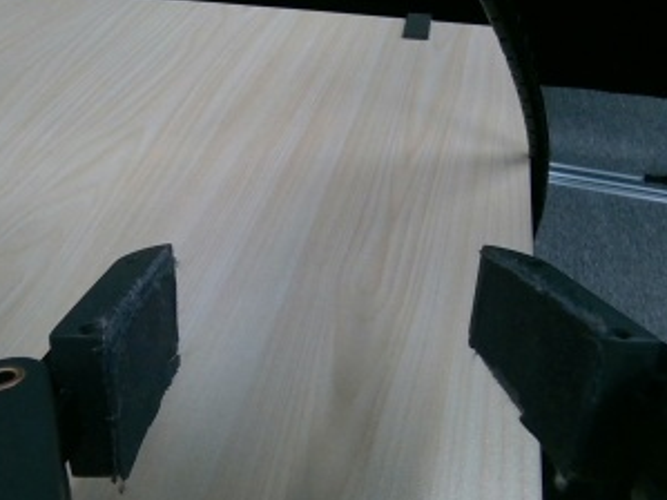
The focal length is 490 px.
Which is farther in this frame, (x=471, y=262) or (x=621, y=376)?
(x=471, y=262)

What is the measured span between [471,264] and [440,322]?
1.53 inches

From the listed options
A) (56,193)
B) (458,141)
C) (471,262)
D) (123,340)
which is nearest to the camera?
(123,340)

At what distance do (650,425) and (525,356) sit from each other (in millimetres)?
20

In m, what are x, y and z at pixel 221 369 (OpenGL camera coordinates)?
(-0.045, -0.048, -0.191)

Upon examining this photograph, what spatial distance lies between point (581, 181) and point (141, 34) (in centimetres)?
128.0

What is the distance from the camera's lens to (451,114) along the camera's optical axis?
1.068 feet

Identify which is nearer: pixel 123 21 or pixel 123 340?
pixel 123 340

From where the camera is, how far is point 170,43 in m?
0.392

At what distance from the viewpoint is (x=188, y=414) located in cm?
17.8

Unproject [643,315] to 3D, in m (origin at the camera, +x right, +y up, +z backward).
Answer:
(0.642, -0.137, -1.076)

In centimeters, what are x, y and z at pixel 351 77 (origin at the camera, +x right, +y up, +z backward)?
(1.2, 12.7, -35.9)

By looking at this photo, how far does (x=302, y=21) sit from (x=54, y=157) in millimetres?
249

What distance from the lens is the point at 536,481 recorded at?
17.0 centimetres

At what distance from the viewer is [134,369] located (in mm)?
76

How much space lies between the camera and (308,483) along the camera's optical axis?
16.4cm

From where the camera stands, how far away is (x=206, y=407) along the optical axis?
18.0cm

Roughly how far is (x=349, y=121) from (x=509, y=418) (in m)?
0.204

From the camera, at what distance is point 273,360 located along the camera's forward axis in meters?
0.195

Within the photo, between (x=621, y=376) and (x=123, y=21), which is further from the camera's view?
(x=123, y=21)

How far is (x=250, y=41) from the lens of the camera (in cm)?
39.6

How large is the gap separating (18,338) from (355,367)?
0.473 feet

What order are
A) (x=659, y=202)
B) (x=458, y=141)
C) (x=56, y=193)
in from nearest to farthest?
1. (x=56, y=193)
2. (x=458, y=141)
3. (x=659, y=202)
